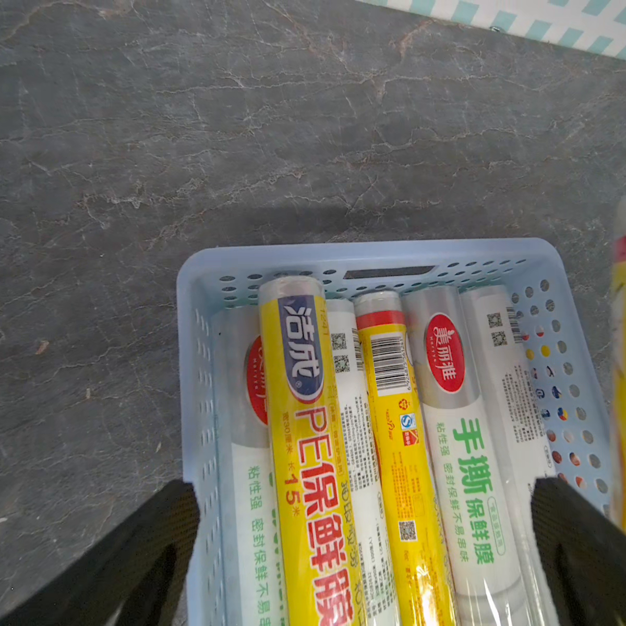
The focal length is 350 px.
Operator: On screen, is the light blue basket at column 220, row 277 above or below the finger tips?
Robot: Above.
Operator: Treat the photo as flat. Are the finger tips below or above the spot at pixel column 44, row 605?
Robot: Above.
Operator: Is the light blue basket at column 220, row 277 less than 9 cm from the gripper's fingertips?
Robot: Nope.
